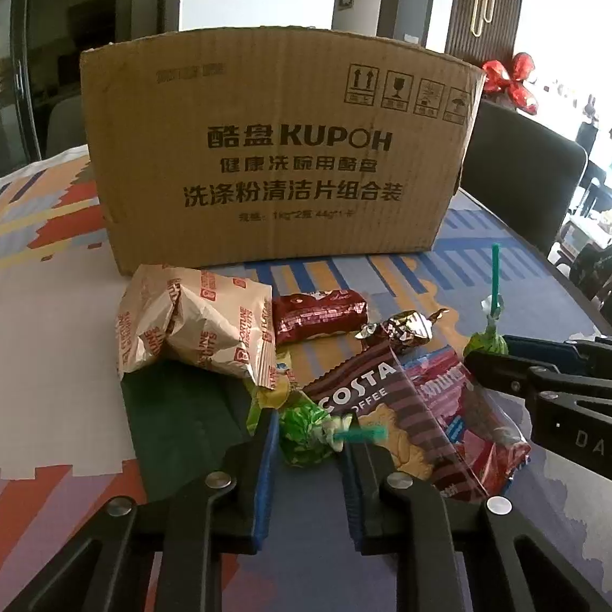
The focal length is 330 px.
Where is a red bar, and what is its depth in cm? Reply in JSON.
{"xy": [318, 314], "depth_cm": 16.8}
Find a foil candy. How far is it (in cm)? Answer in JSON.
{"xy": [401, 327], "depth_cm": 16.5}
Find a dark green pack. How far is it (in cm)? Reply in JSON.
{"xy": [183, 421], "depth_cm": 12.9}
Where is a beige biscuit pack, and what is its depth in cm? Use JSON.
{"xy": [194, 325], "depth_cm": 12.9}
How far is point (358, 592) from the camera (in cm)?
9.7
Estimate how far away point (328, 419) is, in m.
0.126
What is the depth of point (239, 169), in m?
0.160
